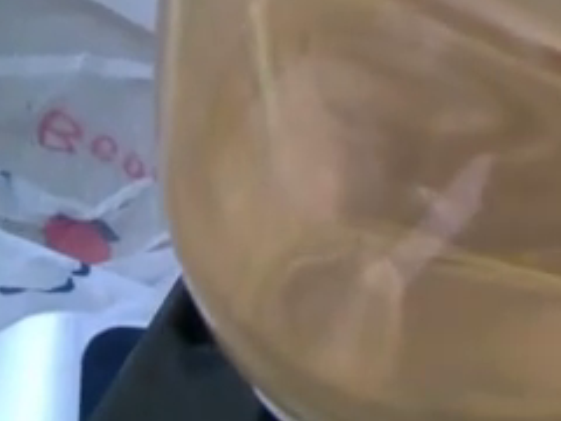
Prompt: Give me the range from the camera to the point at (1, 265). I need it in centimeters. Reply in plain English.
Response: Approximately 22.1 cm.

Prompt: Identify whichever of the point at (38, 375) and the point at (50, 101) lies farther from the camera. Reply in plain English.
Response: Looks like the point at (50, 101).

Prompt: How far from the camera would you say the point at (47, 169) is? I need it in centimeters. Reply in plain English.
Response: Looks like 31.8 cm.

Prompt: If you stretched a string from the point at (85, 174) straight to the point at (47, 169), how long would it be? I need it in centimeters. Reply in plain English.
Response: Around 1.5 cm, point to point.

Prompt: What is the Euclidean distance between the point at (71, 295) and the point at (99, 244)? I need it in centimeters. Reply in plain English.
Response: Estimated: 8.0 cm.

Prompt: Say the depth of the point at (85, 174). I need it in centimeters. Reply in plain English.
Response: That's 32.9 cm.

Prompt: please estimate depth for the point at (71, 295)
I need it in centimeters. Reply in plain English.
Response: About 23.4 cm from the camera.

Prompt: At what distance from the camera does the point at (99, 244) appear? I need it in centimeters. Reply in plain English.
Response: The camera is 31.3 cm from the point at (99, 244).

